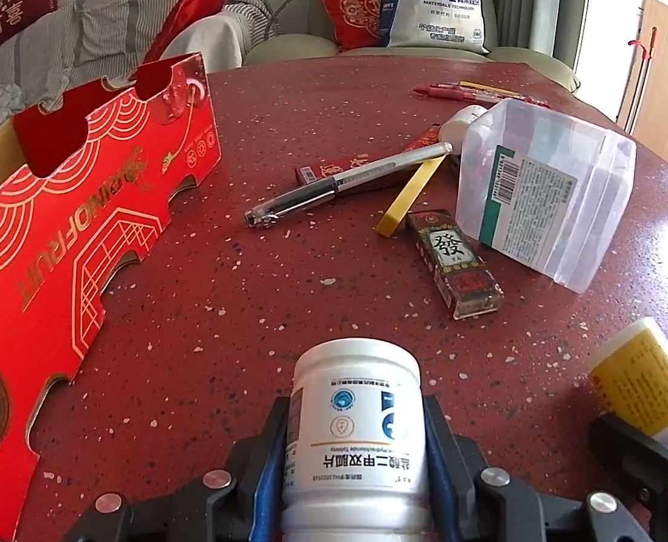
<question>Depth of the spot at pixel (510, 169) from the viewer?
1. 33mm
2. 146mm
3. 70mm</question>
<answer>2</answer>
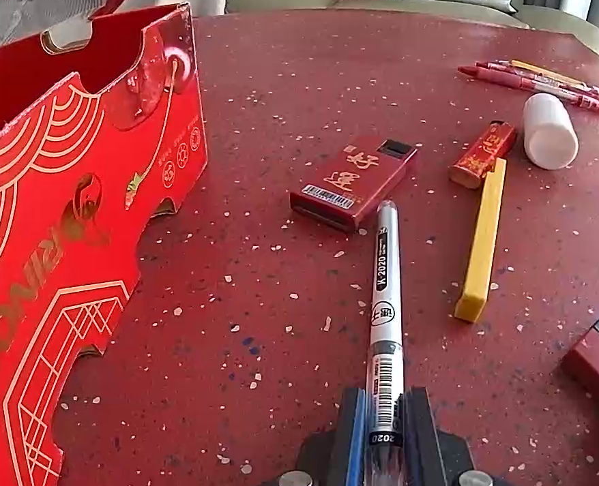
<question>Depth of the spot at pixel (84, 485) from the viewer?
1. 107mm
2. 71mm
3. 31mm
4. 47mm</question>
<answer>1</answer>
